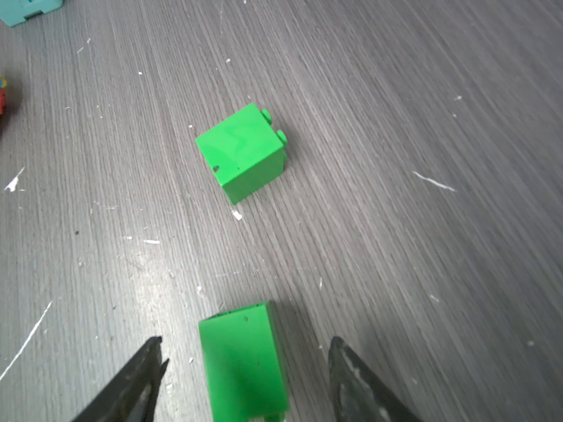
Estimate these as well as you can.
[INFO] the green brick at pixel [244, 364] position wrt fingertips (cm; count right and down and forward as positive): [-0.2, 1.0, 0.0]
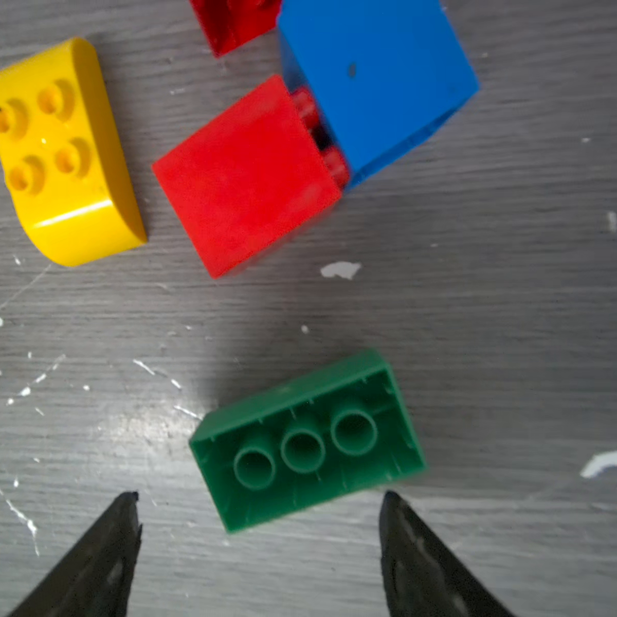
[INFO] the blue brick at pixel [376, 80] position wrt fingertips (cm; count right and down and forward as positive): [2.5, -9.7, 2.9]
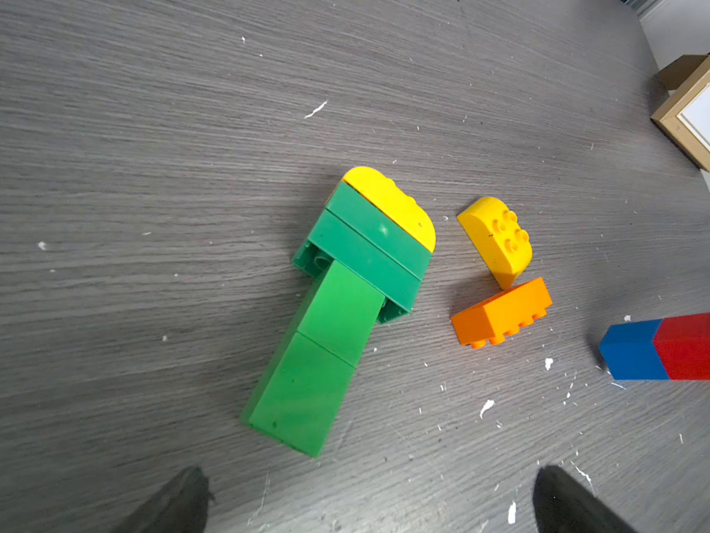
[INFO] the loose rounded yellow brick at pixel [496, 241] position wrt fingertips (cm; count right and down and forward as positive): [9.2, -1.1, 16.7]
